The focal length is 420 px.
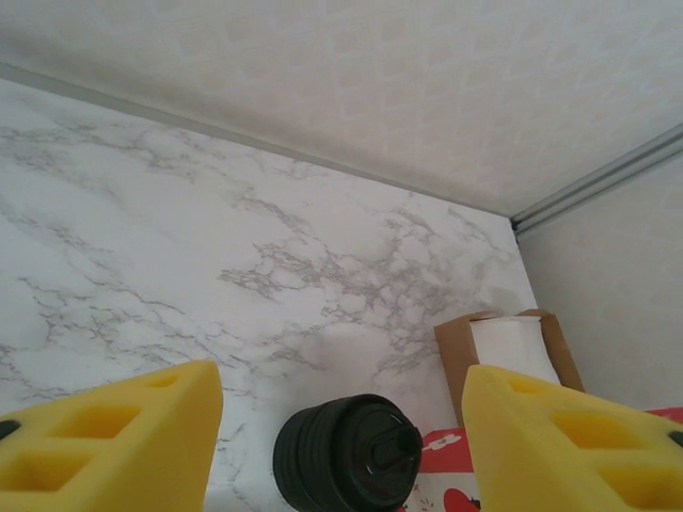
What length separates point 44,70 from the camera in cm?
38.9

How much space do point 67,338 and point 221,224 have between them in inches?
6.74

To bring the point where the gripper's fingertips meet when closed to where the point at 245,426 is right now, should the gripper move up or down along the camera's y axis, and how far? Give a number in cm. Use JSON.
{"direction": "down", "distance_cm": 11.9}

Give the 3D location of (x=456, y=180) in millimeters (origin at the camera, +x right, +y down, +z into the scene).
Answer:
(188, -119, 677)

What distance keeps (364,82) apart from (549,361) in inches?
18.76

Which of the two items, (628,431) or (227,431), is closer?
(628,431)

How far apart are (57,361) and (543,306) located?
2.484 ft

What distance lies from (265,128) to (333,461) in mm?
376

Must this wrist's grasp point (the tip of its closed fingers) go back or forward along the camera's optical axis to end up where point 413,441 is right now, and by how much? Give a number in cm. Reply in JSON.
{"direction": "forward", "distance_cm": 23.2}

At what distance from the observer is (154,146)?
1.378 feet

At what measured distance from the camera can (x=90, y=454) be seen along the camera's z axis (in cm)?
5.7

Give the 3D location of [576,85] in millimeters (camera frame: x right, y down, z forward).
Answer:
(287, -204, 502)

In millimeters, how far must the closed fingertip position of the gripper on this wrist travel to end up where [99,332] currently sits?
301

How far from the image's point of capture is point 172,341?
35.4 centimetres

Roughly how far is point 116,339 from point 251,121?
0.944 feet

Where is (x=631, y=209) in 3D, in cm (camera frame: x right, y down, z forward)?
(47.8, -7.3, 68.0)

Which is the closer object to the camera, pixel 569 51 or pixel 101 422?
pixel 101 422

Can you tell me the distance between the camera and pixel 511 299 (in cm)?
67.7

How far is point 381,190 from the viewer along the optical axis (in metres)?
0.599

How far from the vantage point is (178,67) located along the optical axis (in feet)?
1.350

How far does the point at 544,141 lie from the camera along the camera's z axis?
1.983 ft

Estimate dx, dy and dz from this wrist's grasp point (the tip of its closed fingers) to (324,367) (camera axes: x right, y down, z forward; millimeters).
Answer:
(-16, 86, 333)

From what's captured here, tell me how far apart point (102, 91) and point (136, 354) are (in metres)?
0.268

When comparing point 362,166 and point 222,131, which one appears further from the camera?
point 362,166

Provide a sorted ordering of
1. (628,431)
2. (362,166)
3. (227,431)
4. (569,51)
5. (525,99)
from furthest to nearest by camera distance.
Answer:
1. (362,166)
2. (525,99)
3. (569,51)
4. (227,431)
5. (628,431)

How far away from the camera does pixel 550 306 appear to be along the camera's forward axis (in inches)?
30.28

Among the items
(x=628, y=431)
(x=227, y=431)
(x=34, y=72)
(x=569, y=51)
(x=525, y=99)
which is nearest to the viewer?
(x=628, y=431)
